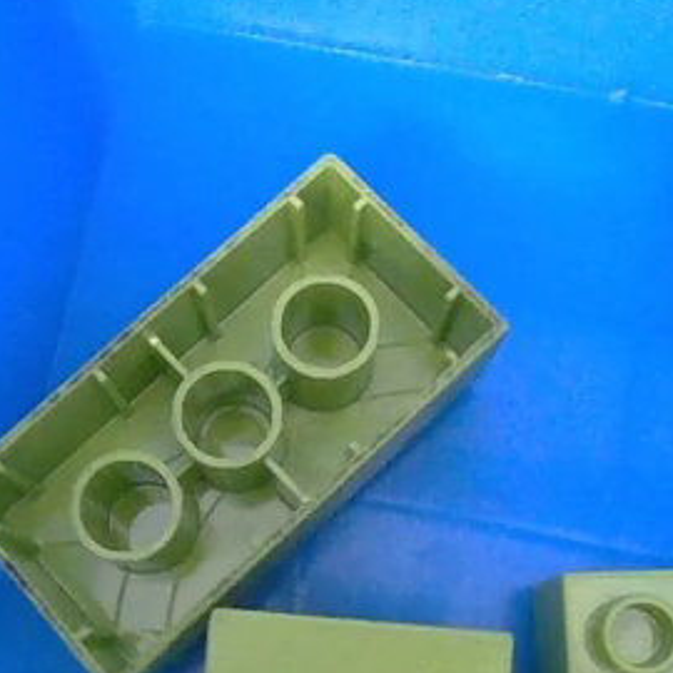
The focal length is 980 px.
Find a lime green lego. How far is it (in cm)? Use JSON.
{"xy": [305, 350], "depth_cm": 13.1}
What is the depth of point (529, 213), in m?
0.141
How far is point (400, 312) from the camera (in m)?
0.131
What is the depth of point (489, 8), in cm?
13.0
